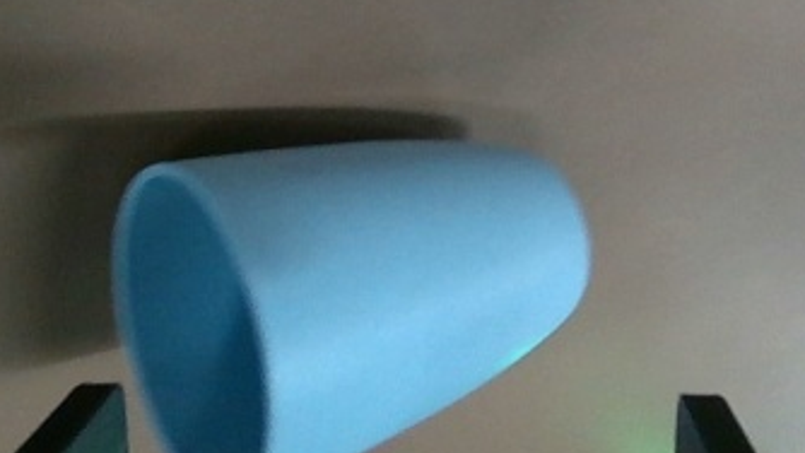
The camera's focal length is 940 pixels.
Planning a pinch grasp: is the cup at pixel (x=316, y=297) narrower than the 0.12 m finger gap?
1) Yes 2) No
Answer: 1
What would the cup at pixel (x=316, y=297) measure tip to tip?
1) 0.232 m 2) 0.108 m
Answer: 2
